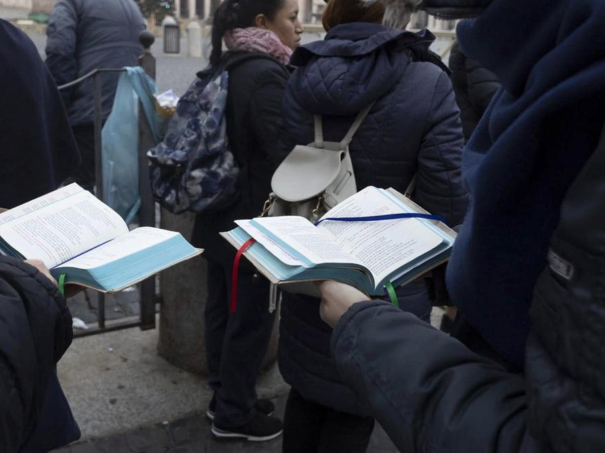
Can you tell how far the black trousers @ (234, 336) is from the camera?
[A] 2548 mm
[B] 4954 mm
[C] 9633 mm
[A] 2548 mm
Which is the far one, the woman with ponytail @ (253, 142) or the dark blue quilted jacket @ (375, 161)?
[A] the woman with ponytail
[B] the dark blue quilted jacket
[A] the woman with ponytail
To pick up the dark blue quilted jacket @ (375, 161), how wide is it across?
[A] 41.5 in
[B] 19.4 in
[B] 19.4 in
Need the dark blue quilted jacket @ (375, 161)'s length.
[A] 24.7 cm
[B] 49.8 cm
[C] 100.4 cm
[C] 100.4 cm
